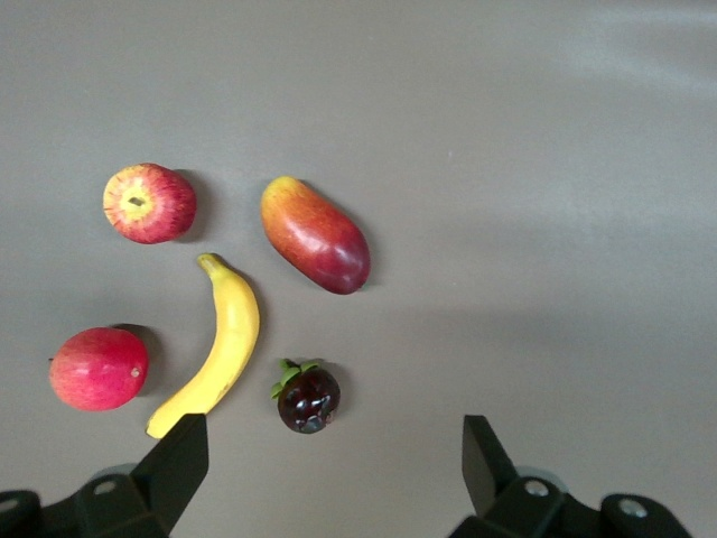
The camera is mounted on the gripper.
What is the projected distance from the fingertips to the banana along the approach direction?
Options: 944 mm | 475 mm | 239 mm
239 mm
remaining end effector advance to the apple near (150, 202)?
Options: 206 mm | 389 mm
206 mm
How far do I need to slide sideways to line up with the banana?
Options: right: 107 mm | left: 107 mm
left: 107 mm
Alignment to the apple near (150, 202), two components please: lateral and vertical.
Options: left: 167 mm and up: 104 mm | right: 167 mm and up: 104 mm | right: 167 mm and down: 104 mm | left: 167 mm and down: 104 mm
left: 167 mm and up: 104 mm
